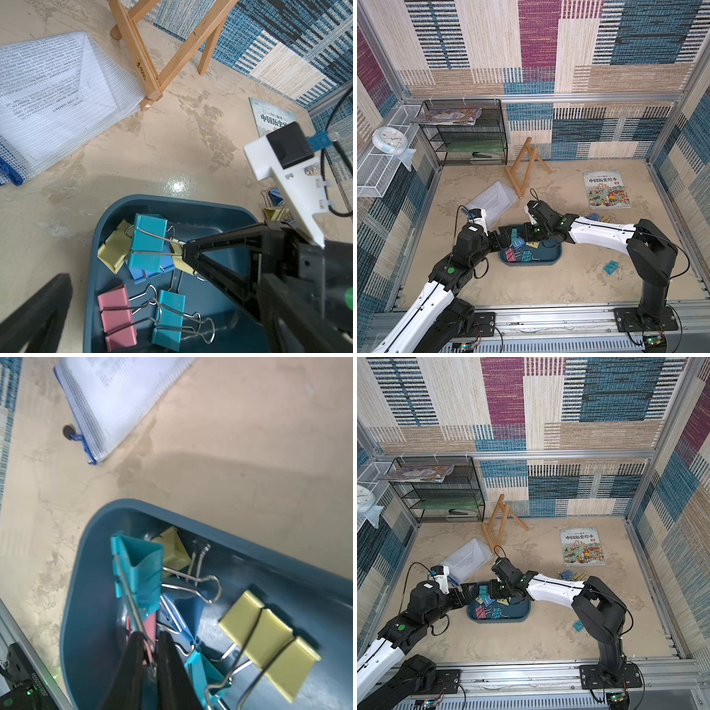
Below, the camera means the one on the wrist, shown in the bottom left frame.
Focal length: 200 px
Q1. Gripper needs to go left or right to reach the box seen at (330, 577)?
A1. right

